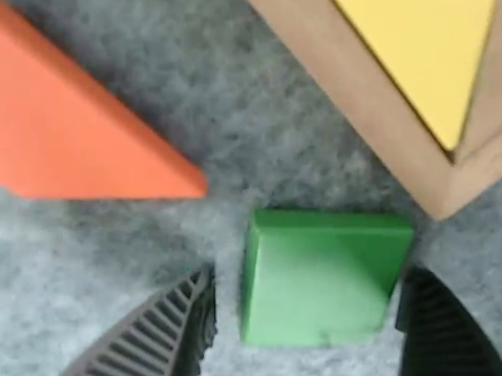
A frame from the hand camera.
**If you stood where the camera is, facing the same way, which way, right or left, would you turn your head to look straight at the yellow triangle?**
Right

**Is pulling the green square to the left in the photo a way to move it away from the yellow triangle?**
Yes

